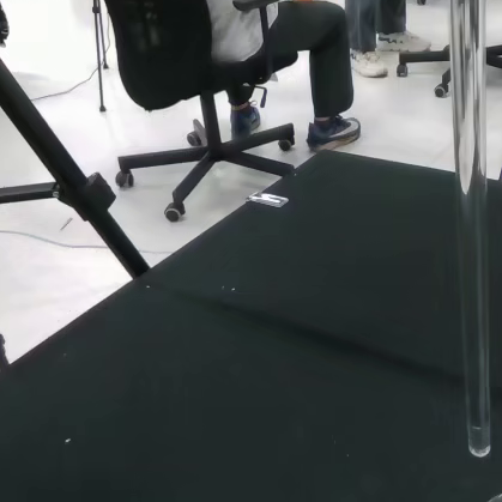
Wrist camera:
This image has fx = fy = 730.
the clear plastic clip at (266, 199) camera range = 79.6 centimeters.
